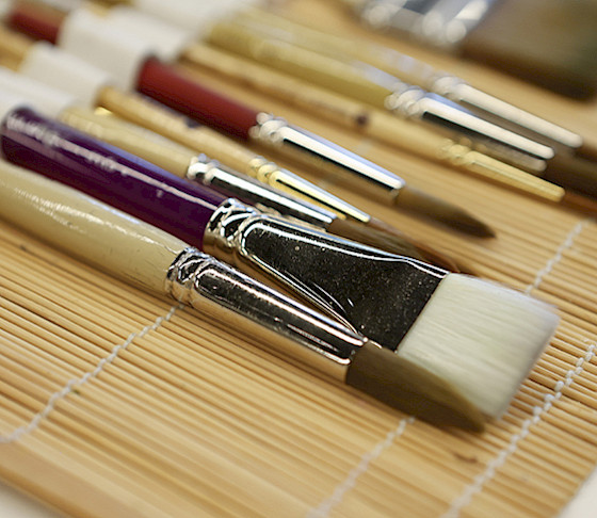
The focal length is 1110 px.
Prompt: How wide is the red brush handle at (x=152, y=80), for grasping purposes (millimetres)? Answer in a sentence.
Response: I'd estimate 8 millimeters.

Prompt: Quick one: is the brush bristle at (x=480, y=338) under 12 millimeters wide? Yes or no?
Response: no

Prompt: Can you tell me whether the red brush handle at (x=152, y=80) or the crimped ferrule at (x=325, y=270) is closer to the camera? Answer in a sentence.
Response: The crimped ferrule is nearer.

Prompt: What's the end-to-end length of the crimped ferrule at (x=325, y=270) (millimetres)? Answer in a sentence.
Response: That's around 46 millimeters.

